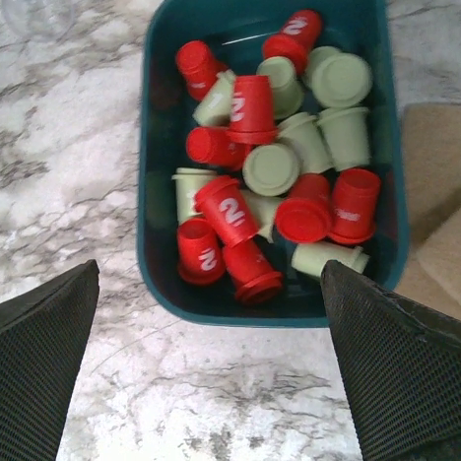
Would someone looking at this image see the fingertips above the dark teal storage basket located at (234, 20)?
No.
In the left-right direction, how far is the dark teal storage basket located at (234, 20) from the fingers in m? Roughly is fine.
0.02 metres right.
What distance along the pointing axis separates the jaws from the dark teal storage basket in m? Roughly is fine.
Around 0.24 metres.
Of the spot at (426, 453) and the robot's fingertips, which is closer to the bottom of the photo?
The spot at (426, 453).
